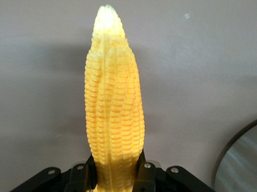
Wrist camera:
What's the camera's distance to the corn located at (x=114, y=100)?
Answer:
0.109m
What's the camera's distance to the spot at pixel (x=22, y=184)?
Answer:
0.096m
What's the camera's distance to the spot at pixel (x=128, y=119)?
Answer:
0.114m
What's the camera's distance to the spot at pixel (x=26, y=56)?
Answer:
0.201m
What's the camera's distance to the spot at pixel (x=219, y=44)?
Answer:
0.197m
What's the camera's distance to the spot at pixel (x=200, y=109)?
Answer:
0.216m
